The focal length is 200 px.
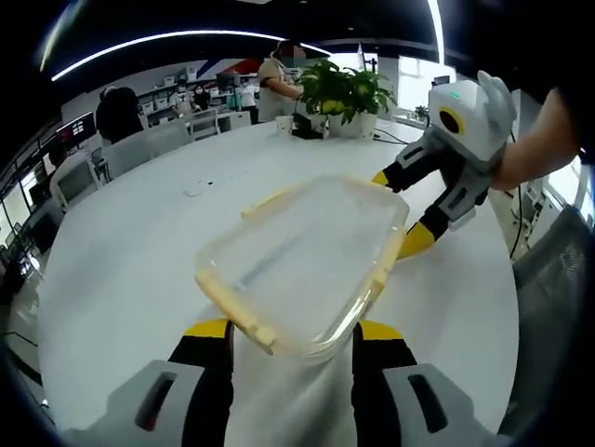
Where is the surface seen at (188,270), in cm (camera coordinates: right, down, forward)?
(-12.1, 4.5, 19.8)

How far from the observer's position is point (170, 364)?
5.1 centimetres

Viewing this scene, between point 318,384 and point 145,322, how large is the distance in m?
0.172

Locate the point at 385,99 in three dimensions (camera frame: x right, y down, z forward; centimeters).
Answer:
(34.4, -49.7, 56.3)

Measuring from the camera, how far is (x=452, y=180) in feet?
0.498

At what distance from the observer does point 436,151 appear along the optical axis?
0.150 meters

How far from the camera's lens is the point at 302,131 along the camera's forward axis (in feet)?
2.387

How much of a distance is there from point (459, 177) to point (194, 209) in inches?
14.41

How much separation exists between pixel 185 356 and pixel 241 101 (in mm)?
4805

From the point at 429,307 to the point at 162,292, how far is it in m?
0.279

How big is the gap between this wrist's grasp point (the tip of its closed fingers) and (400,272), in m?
0.133

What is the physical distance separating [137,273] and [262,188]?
0.250 m

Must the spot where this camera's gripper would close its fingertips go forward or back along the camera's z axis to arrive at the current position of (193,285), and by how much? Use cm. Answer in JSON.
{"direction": "forward", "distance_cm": 5.8}

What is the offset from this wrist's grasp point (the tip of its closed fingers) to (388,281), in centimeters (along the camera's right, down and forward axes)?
(9.8, 0.2, 5.6)

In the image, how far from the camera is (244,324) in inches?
3.35

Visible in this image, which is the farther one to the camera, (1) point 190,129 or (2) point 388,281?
(1) point 190,129

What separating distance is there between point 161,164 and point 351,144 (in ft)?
2.242

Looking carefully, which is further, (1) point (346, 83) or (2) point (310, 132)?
(2) point (310, 132)

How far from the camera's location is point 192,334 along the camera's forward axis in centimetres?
7.9

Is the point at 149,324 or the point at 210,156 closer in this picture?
the point at 149,324

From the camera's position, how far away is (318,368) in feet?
0.395

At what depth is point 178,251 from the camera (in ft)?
0.727

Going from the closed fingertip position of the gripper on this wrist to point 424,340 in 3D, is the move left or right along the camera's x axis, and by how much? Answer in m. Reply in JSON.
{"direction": "right", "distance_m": 0.117}

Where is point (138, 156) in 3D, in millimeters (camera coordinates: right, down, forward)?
(-726, -344, 656)

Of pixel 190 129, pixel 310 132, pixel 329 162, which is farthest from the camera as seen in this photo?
pixel 190 129

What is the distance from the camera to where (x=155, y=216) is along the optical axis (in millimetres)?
291

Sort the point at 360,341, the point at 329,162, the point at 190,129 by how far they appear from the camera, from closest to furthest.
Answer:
the point at 360,341 < the point at 329,162 < the point at 190,129
